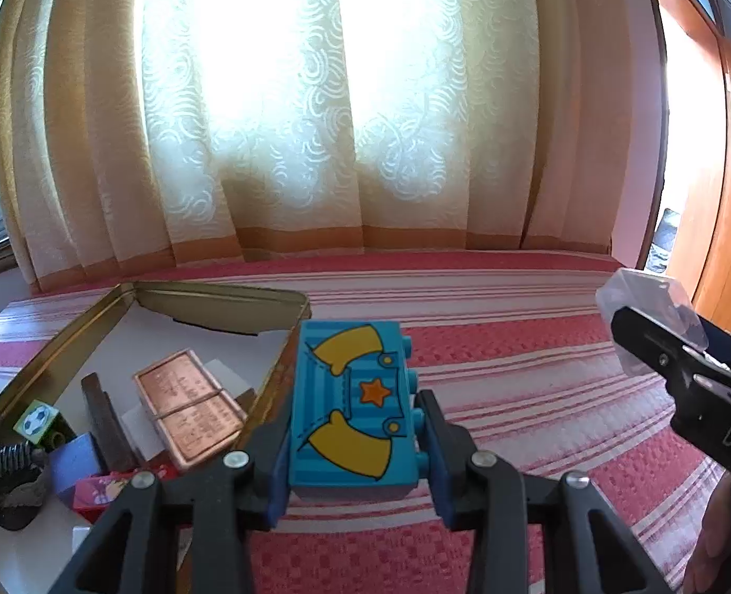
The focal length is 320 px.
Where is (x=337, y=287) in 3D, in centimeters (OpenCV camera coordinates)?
(-3.0, -1.1, 34.8)

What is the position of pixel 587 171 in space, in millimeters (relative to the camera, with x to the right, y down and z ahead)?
(369, -215, 412)

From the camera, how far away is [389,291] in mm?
340

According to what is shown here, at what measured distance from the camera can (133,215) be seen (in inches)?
12.66

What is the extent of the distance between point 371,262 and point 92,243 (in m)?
0.394

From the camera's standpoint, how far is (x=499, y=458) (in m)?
0.073

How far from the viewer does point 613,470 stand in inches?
5.58

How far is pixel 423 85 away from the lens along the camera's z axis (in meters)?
0.318

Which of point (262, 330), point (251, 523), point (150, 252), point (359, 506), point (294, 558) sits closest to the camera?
point (251, 523)

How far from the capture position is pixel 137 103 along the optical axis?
25.2 centimetres

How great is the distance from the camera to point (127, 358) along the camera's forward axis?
20.8cm

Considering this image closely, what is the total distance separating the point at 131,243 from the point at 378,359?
0.403 meters

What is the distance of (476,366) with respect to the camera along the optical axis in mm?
240

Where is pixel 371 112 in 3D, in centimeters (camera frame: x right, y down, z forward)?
(0.8, -22.7, 34.7)

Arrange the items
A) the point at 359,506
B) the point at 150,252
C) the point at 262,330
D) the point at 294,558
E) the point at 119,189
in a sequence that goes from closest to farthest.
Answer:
1. the point at 294,558
2. the point at 359,506
3. the point at 262,330
4. the point at 119,189
5. the point at 150,252

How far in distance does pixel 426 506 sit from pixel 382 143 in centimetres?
37.6

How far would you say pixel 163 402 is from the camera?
0.431ft

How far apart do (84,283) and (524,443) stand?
1.852 feet

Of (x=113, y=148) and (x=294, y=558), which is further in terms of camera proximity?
(x=113, y=148)

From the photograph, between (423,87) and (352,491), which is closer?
(352,491)

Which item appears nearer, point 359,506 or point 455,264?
point 359,506

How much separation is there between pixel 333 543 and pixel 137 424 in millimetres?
123

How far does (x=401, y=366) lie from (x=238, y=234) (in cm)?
35.8
